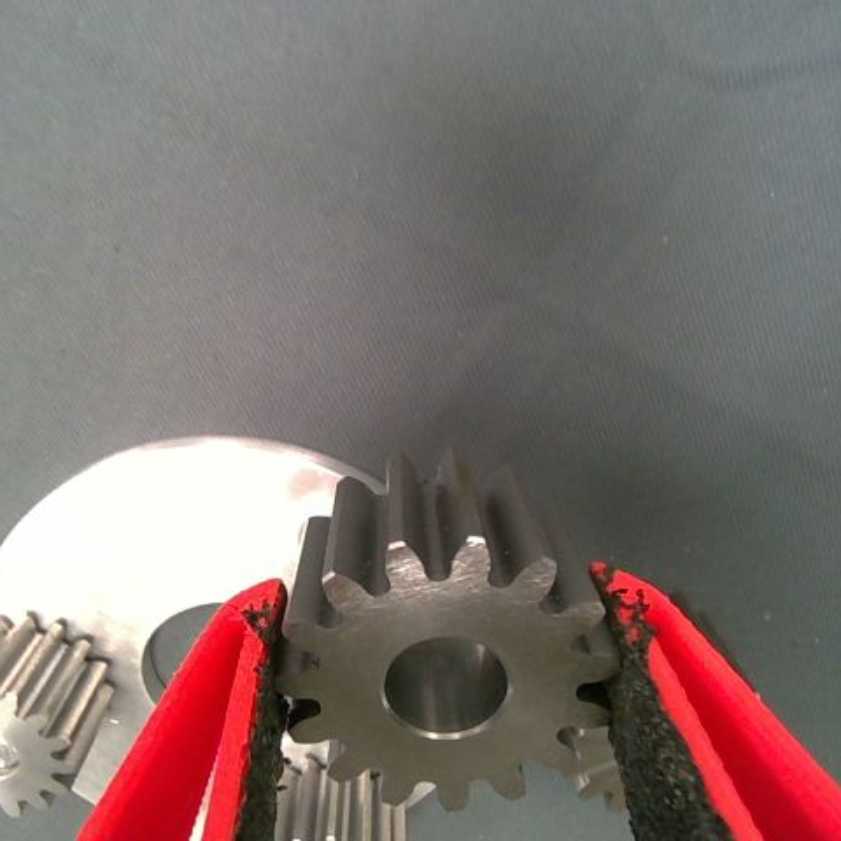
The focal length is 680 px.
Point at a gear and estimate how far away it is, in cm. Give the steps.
Position in the image: (444, 652)
Edge pixels: (286, 615), (613, 646)
Span in pixels = √((613 - 286)² + (646 - 615)²) = 328 px
Actual span ≈ 3.9 cm
Depth = focal length × actual span / span in pixels = 680 × 3.9 / 328 = 8.1 cm
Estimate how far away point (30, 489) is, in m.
0.168
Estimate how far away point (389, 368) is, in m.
0.156
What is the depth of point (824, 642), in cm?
18.5
